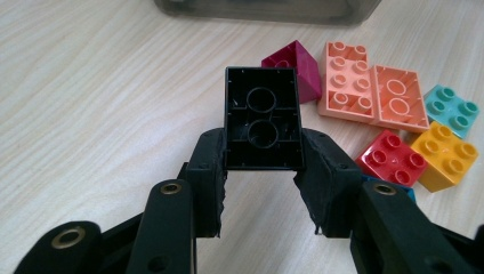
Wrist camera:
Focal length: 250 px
depth to the yellow brick near column 445, row 155: 15.2 cm
depth of the overturned salmon brick near column 400, row 99: 16.5 cm
the black brick near column 263, row 117 width (real): 3.1 cm
nearer to lens (the table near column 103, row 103 / the black brick near column 263, row 117): the black brick
the red brick near column 394, row 158 range from camera: 14.7 cm
